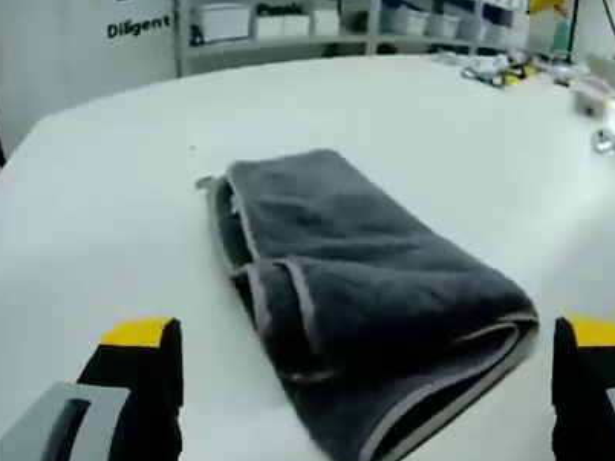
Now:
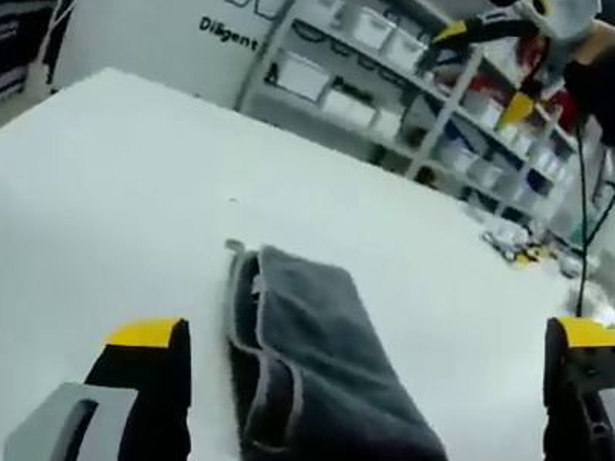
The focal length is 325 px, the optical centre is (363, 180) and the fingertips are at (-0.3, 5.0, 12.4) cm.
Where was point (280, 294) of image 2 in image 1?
[263, 201]
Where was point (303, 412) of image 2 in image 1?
[319, 311]
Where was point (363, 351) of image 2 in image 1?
[378, 218]
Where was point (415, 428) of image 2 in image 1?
[474, 275]
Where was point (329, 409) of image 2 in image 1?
[353, 295]
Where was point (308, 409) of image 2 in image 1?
[326, 306]
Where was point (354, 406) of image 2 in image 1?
[387, 279]
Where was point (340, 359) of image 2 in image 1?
[353, 236]
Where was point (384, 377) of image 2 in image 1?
[414, 235]
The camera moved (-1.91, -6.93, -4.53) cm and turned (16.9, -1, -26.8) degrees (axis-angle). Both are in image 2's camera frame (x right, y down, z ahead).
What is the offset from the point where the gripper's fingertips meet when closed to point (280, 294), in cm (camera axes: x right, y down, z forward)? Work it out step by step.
In image 1: (263, 201)
Lens distortion: too large to triangulate
Estimated depth: about 35.2 cm
Right of the camera: about -9.6 cm
Down from the camera: about 13.2 cm
From the fingertips = (right, down, depth) - fingertips = (-9.6, 13.2, 35.2) - (-0.3, 5.0, 12.4) = (-9.3, 8.2, 22.8) cm
Would the fingertips close on that exact spot? no
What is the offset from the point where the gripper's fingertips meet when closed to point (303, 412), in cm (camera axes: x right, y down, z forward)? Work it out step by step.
In image 1: (319, 311)
Lens distortion: too large to triangulate
Estimated depth: about 18.6 cm
Right of the camera: about -4.3 cm
Down from the camera: about 16.6 cm
From the fingertips = (right, down, depth) - fingertips = (-4.3, 16.6, 18.6) - (-0.3, 5.0, 12.4) = (-4.0, 11.6, 6.2) cm
Would the fingertips close on that exact spot? no
